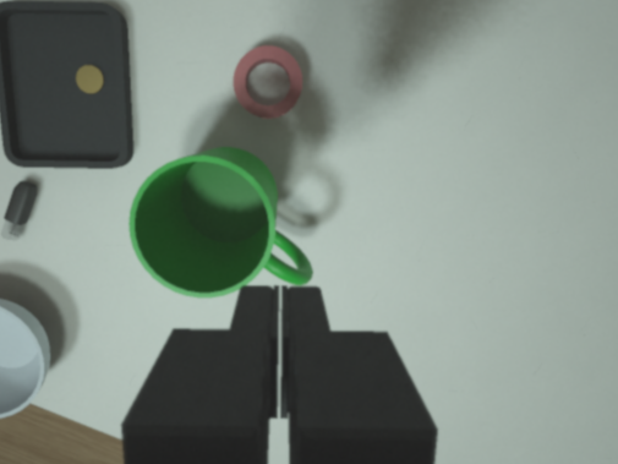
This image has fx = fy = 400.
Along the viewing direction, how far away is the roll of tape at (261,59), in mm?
It's about 278mm away.
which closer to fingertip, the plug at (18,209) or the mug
the mug
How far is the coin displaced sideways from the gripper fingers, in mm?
About 142mm left.
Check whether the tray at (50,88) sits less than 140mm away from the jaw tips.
Nope
